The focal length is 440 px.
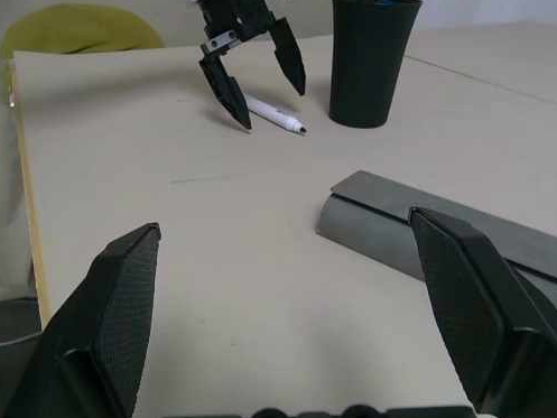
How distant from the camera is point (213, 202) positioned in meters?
0.302

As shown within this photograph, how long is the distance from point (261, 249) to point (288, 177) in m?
0.094

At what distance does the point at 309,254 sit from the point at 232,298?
59 mm

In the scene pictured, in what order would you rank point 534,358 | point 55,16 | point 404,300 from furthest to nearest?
point 55,16
point 404,300
point 534,358

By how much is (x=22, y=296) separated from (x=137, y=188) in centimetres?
103.1

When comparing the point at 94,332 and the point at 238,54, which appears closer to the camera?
the point at 94,332

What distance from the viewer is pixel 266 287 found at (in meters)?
0.236

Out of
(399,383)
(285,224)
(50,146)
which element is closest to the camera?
(399,383)

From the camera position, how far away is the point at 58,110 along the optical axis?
419 millimetres

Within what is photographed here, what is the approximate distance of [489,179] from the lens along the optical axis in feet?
1.193

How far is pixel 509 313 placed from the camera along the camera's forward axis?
82 millimetres

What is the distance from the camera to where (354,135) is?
421 mm

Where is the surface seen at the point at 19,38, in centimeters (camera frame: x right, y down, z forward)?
(-48.7, -32.1, 79.3)

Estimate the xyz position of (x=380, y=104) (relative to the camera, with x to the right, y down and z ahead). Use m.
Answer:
(0.097, -0.100, 0.425)

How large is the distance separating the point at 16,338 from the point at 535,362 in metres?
1.188

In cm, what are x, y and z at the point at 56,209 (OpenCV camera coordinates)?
(-14.5, 0.0, 27.9)

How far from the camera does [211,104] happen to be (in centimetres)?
46.3

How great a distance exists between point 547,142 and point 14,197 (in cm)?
106.5

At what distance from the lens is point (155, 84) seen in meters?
0.507

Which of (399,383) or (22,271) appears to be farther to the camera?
(22,271)

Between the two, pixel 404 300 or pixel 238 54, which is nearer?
pixel 404 300

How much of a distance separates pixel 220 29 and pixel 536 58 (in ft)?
1.920

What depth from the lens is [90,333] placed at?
0.261ft
